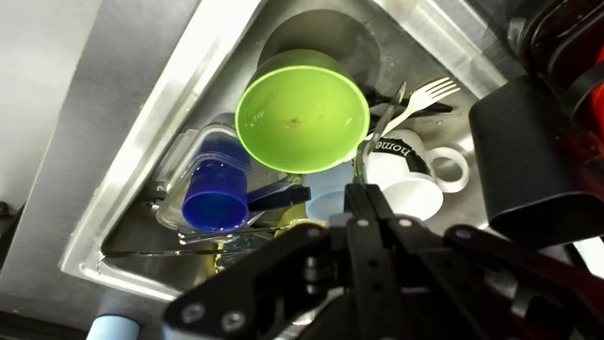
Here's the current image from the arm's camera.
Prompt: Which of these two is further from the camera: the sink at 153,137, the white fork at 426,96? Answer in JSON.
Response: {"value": "white fork"}

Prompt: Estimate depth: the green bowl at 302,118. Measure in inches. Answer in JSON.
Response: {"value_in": 17}

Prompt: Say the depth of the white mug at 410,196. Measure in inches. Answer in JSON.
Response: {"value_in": 17}

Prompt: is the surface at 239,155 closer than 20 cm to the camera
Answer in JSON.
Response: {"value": false}

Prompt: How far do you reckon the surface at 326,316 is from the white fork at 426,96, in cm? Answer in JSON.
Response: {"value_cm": 41}

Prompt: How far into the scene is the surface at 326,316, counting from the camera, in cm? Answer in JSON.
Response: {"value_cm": 9}

